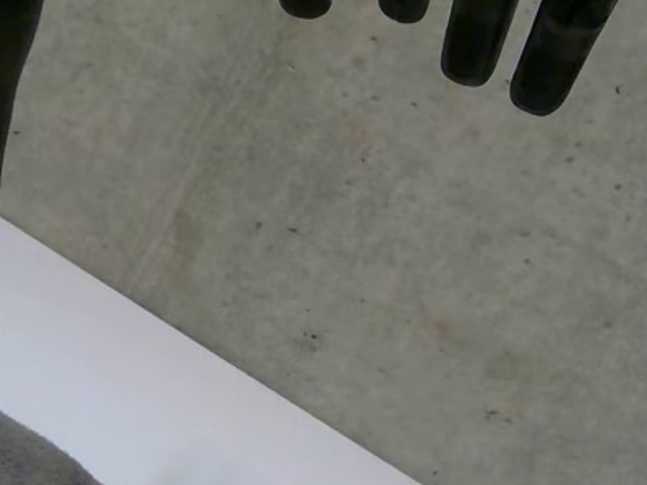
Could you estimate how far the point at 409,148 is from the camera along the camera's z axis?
66.1cm

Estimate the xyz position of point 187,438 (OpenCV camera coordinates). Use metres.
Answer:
(-0.123, 0.176, 0.567)

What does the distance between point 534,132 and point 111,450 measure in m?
0.49

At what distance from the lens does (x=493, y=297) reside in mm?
665

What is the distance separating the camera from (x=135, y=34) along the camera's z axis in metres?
0.69

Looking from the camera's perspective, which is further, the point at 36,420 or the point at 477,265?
the point at 477,265

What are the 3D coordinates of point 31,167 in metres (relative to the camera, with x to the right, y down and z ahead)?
(-0.345, -0.088, 0.732)

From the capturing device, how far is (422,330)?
68.1 cm

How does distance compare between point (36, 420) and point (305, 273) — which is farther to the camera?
point (305, 273)

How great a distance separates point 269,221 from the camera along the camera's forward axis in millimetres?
693

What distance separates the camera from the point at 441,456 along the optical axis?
2.273ft

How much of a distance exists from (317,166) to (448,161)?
5.30 inches

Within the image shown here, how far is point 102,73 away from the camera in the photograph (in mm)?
704

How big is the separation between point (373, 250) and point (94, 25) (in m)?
0.40

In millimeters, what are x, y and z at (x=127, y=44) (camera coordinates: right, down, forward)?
(-218, -220, 696)

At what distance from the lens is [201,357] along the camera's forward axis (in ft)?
2.28

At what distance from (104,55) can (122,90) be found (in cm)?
4.3

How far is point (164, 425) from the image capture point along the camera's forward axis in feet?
1.86

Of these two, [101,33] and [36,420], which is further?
[101,33]

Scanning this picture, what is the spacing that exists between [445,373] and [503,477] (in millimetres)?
126

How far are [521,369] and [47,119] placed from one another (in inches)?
23.29
